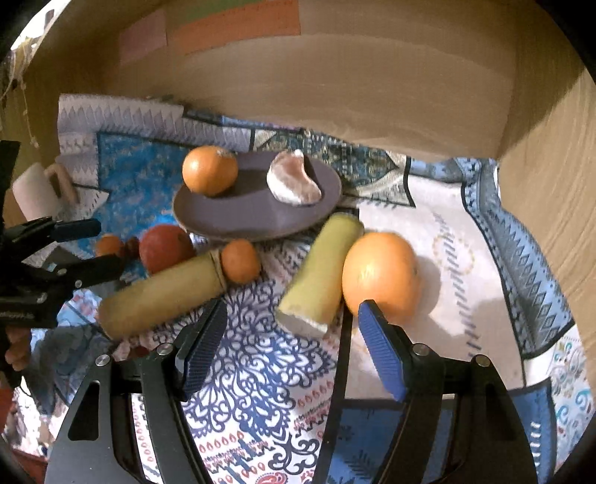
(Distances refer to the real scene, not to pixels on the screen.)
(1) How far is pixel (x=406, y=309) from pixel (x=447, y=231)? A rough figure will do. Spell it out.
Solution: six inches
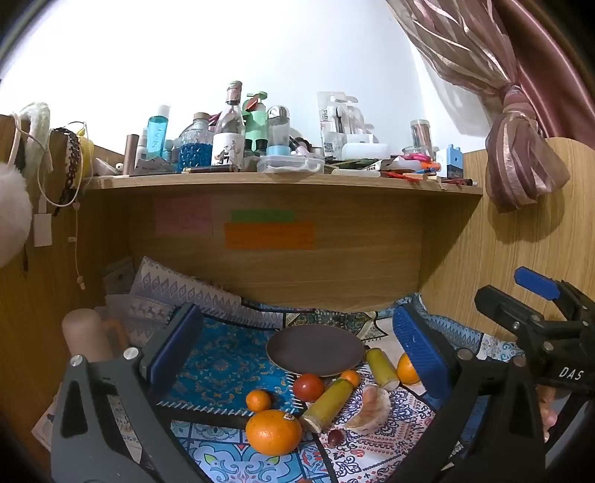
(2) How far is pixel (x=410, y=103) from pixel (x=442, y=183)? A rough figure will do. Spell it out.
Solution: sixteen inches
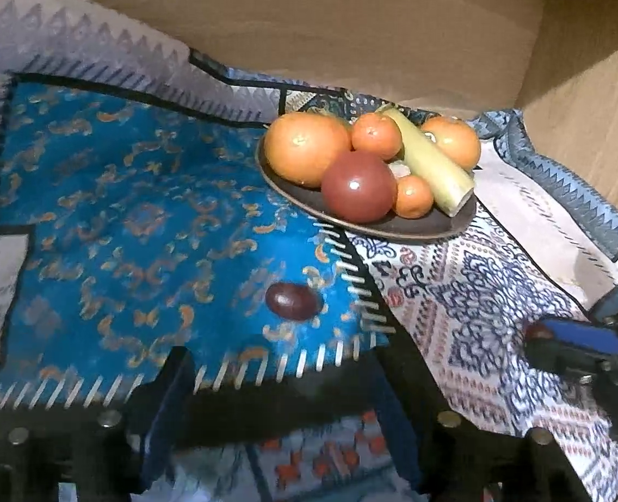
(3) How far is pixel (x=339, y=480) from pixel (x=456, y=115)? A rough figure will do. Spell it out.
Solution: nineteen inches
